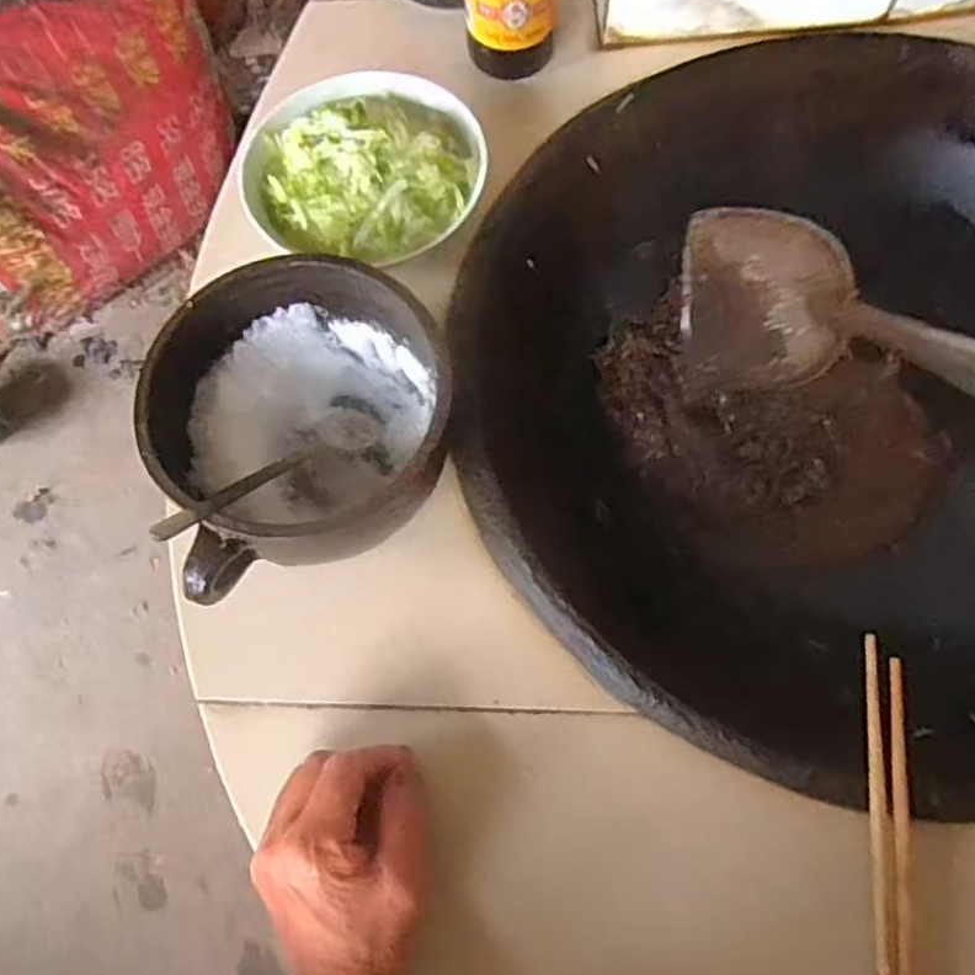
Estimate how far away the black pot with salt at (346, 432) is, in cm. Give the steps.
Edges: (292, 254), (292, 565)
Actual size ≈ 17.2 cm
Apparent size = 565 - 254 = 311 px
Focal length ≈ 790 px
Distance from the camera = focal length * actual size / apparent size = 790 * 17.2 / 311 = 43.7 cm
